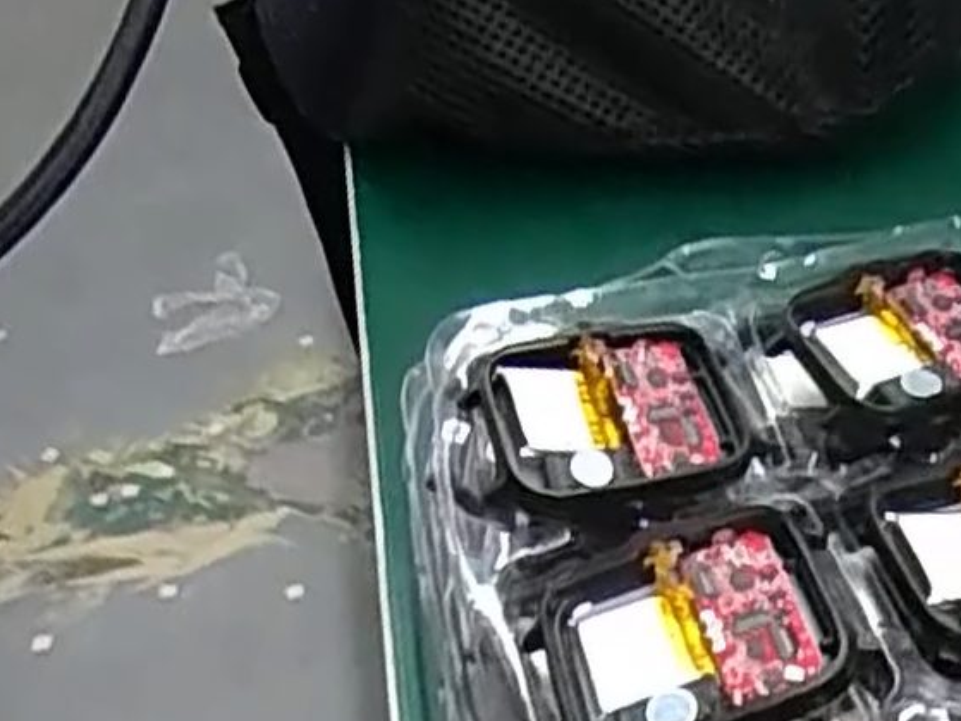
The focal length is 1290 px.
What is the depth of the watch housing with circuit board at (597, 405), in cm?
22.7
